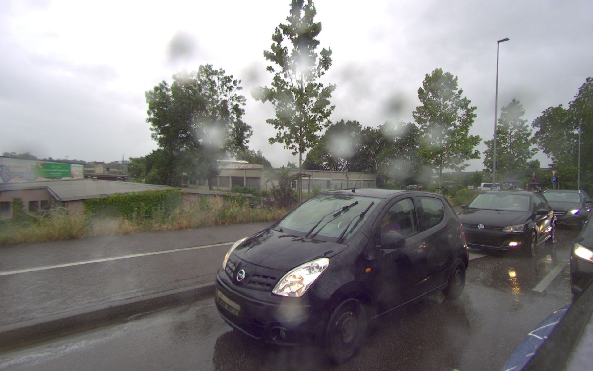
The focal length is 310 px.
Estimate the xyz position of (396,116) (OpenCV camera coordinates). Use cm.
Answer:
(2295, -1402, 6793)

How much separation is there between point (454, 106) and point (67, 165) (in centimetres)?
5185

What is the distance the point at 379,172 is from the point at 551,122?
27.6 meters

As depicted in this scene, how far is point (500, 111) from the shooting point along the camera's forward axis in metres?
23.5

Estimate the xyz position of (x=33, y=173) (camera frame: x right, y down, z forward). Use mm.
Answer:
(-37067, -1112, 43852)

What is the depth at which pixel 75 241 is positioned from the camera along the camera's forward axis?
6358mm

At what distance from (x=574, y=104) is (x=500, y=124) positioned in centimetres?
3147

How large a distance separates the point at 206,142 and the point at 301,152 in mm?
26354

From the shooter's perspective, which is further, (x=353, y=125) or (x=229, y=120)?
(x=353, y=125)

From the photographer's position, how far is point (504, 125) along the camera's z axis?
28.1 metres

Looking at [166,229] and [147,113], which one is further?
[147,113]

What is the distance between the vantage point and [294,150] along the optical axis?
13071mm

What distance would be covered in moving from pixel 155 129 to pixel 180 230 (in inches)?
1163

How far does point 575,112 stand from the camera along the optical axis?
4446 cm

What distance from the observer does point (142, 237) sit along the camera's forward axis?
6788 millimetres

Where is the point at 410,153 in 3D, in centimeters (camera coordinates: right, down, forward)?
(2354, -551, 6113)

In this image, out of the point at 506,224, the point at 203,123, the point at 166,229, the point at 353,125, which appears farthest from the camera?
the point at 353,125

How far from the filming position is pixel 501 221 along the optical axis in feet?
22.0

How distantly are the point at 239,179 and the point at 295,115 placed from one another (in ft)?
139

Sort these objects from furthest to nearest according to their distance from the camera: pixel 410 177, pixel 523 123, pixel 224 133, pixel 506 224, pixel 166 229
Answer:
pixel 410 177
pixel 224 133
pixel 523 123
pixel 166 229
pixel 506 224

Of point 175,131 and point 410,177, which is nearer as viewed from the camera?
point 175,131

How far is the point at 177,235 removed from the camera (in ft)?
23.8

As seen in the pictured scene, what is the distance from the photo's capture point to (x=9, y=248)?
18.3 ft
